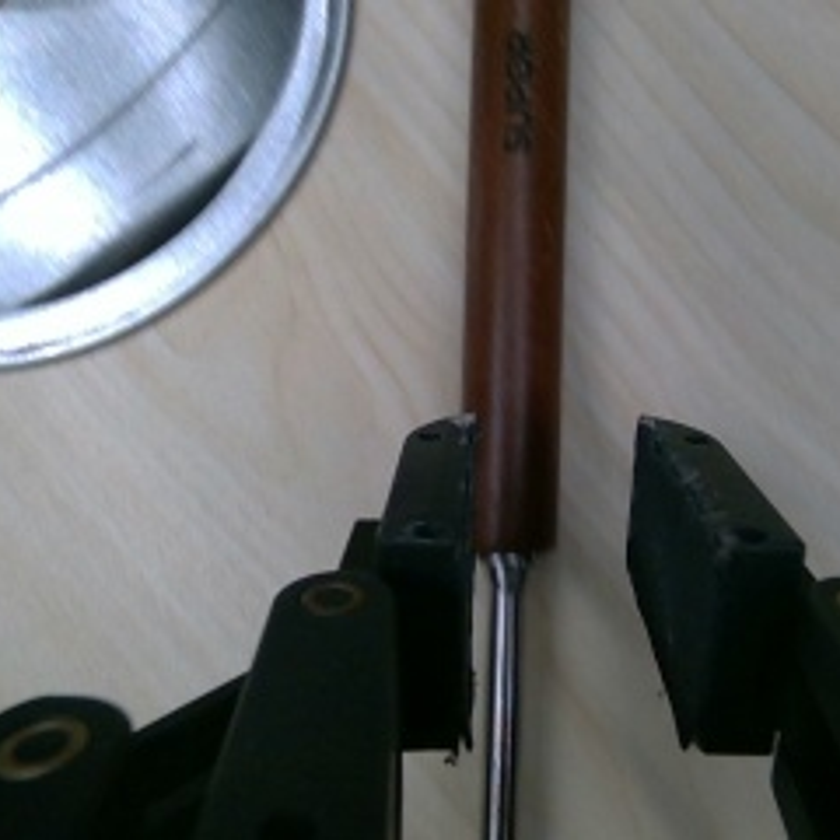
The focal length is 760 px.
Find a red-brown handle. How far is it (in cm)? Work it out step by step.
Position in the image: (519, 99)
Edge pixels: (466, 275), (560, 277)
Span in pixels = √((560 - 466)² + (277 - 275)²) = 94 px
Real span ≈ 1.7 cm
Depth = focal length × real span / span in pixels = 760 × 1.7 / 94 = 13.7 cm
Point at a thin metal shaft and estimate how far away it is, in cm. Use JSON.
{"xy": [509, 565], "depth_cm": 11.7}
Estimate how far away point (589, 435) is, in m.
0.14
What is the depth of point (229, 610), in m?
0.14
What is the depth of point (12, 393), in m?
0.14
